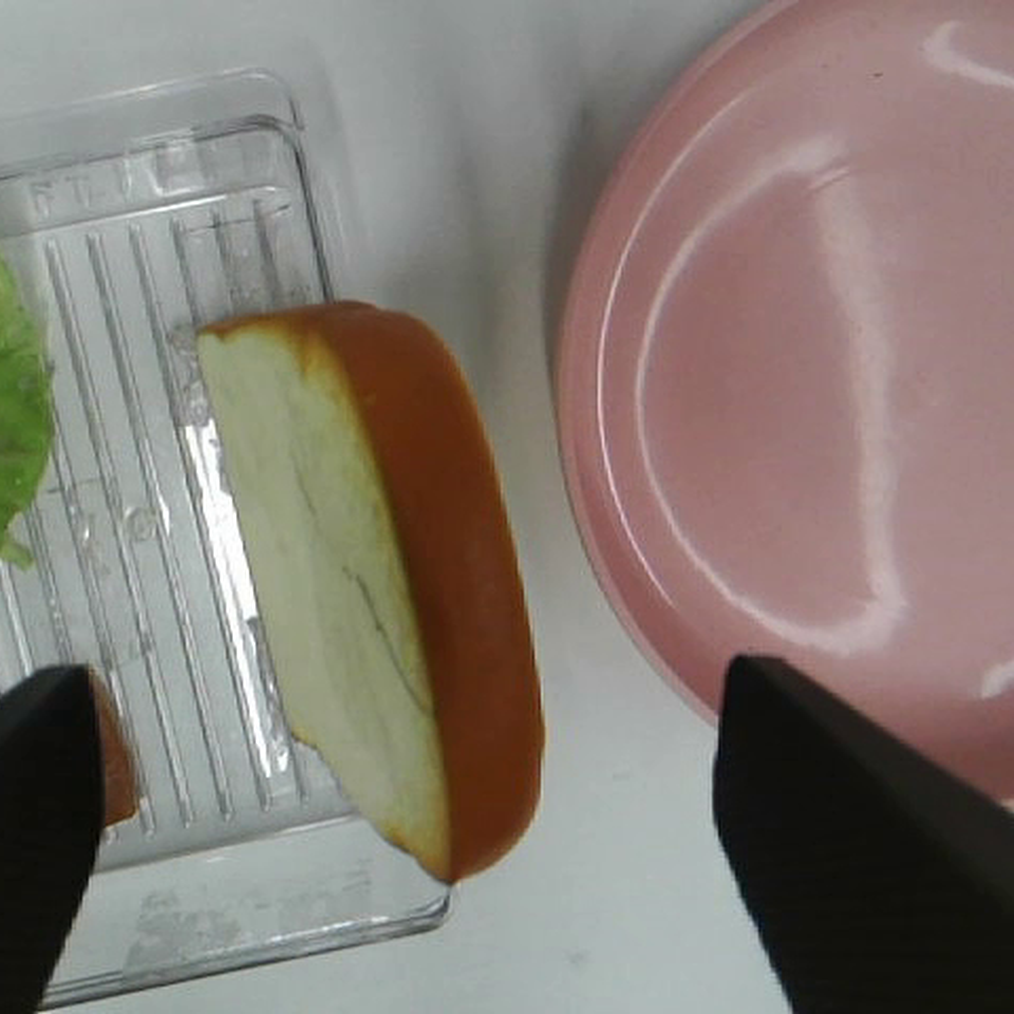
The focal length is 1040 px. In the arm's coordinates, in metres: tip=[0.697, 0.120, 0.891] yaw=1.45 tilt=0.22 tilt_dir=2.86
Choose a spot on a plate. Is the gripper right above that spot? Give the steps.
Plate: pixel (820, 385)
Spot straight below the gripper: (392, 636)
Gap right in the image ≈ 0.117 m
Gap up in the image ≈ 0.030 m
Image right, in the arm's axes = (cos(yaw), sin(yaw)) = (cos(1.45), sin(1.45)) = (0.121, 0.993)
Image up, in the arm's axes = (-sin(yaw), cos(yaw)) = (-0.993, 0.121)
Move = gap right × image right + gap up × image up = 0.117 × (0.121, 0.993) + 0.030 × (-0.993, 0.121) = (-0.016, 0.120) m
New position = tip + move = (0.697, 0.120) + (-0.016, 0.120) = (0.681, 0.240) m
Distance to move = √((-0.016)² + 0.120²) = 0.121 m
Lined up (within 0.02 m)? 0.121 ≥ 0.02, so no
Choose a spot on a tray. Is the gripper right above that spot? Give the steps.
Tray: pixel (148, 212)
Spot straight below the gripper: (392, 636)
Gap right in the image ≈ -0.060 m
Gap up in the image ≈ 0.071 m
Image right, in the arm's axes = (cos(yaw), sin(yaw)) = (cos(1.45), sin(1.45)) = (0.121, 0.993)
Image up, in the arm's axes = (-sin(yaw), cos(yaw)) = (-0.993, 0.121)
Move = gap right × image right + gap up × image up = -0.060 × (0.121, 0.993) + 0.071 × (-0.993, 0.121) = (-0.078, -0.051) m
New position = tip + move = (0.697, 0.120) + (-0.078, -0.051) = (0.619, 0.069) m
Distance to move = √((-0.078)² + (-0.051)²) = 0.093 m
Lined up (within 0.02 m)? 0.093 ≥ 0.02, so no
